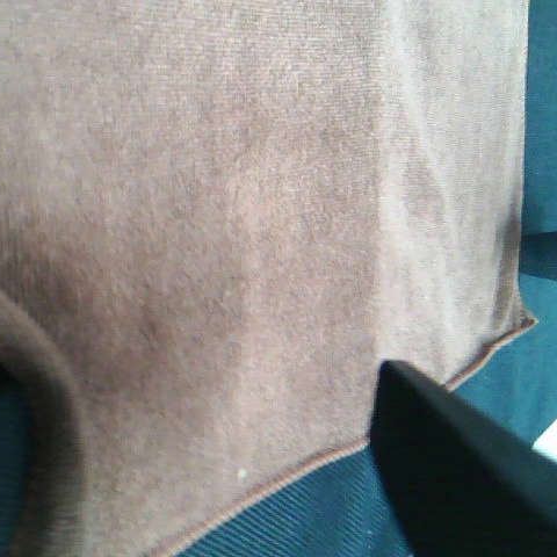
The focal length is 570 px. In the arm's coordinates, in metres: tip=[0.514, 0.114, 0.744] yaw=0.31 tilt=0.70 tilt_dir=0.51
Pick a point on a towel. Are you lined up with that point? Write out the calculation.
Towel: at (182, 232)
Going straight down, the gripper lands at: (158, 378)
Error right in the picture ≈ 0.008 m
Error up in the picture ≈ 0.033 m
Picture right, in the arm's axes = (cos(yaw), sin(yaw)) = (cos(0.31), sin(0.31)) = (0.952, 0.305)
Picture up, in the arm's axes = (-sin(yaw), cos(yaw)) = (-0.305, 0.952)
Move = error right × picture right + error up × picture up = 0.008 × (0.952, 0.305) + 0.033 × (-0.305, 0.952) = (-0.002, 0.034) m
Goal = tip + move = (0.514, 0.114) + (-0.002, 0.034) = (0.512, 0.148) m
Length of the move = √((-0.002)² + 0.034²) = 0.034 m
Lined up (within 0.02 m)? 0.034 ≥ 0.02, so no
